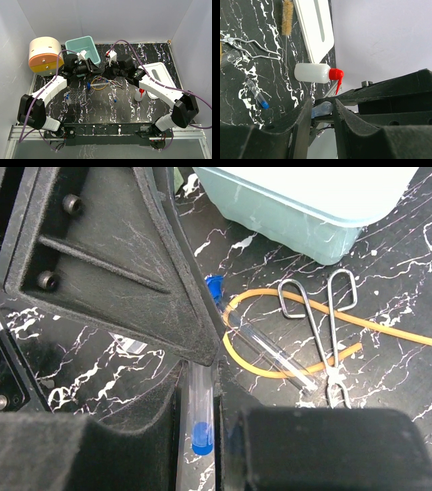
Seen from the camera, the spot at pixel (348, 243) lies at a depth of twenty-eight centimetres.
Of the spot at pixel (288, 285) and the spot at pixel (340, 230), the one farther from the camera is the spot at pixel (288, 285).
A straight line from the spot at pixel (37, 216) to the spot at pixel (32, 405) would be forty centimetres long.
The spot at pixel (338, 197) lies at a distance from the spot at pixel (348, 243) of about eight centimetres.
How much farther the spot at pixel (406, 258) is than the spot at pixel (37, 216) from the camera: twenty-three centimetres.
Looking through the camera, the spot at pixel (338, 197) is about twenty-one centimetres away.
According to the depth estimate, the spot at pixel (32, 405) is forty-one centimetres from the camera.
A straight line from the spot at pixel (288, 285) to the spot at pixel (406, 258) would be thirteen centimetres long.
